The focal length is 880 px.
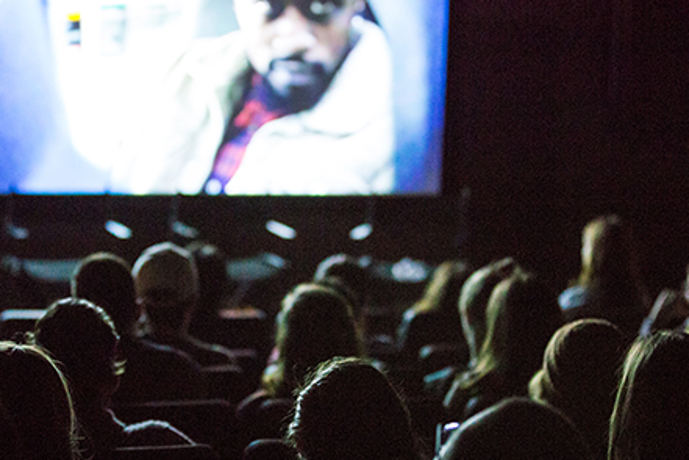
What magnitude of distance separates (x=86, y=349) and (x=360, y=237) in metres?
4.94

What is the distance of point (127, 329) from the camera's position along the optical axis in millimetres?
2935

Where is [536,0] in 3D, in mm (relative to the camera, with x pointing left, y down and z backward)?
(-1557, -1856, -7208)

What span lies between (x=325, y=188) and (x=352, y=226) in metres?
0.67

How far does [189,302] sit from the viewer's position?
3374 millimetres

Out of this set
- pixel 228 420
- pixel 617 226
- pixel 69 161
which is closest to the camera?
pixel 228 420

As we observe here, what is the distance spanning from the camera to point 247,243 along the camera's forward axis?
701cm

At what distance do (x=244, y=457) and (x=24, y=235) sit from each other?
4.58 metres

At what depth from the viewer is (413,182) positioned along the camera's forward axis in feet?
22.3

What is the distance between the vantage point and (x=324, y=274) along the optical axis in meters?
4.16

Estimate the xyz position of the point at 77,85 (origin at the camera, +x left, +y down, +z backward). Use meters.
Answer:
(1.85, -1.00, -6.09)

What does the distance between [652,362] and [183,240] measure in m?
5.39

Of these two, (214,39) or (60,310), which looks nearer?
(60,310)

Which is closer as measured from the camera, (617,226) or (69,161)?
(617,226)

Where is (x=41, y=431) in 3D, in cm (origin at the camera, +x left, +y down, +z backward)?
(54, 35, -155)

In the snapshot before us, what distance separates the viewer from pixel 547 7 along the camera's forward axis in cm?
722

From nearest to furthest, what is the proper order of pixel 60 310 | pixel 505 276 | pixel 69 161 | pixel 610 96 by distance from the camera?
pixel 60 310 → pixel 505 276 → pixel 69 161 → pixel 610 96

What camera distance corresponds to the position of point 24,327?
11.1 feet

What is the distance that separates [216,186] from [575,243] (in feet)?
9.88

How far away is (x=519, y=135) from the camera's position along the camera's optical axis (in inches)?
287

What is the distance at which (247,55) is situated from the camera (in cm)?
628

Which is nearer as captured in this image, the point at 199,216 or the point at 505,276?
the point at 505,276

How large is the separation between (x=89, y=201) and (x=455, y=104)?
300cm
